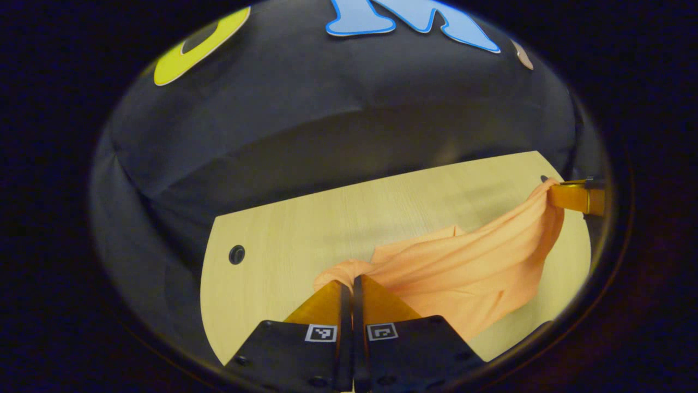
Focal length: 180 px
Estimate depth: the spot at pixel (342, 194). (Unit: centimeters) 49.1 centimetres
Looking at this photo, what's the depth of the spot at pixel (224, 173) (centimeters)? 40.8 centimetres
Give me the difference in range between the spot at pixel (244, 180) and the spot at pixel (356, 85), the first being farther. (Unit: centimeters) 13.9 centimetres
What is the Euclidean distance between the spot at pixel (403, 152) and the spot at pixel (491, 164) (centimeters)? 34.6 centimetres
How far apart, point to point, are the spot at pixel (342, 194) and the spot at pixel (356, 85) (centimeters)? 32.6 centimetres
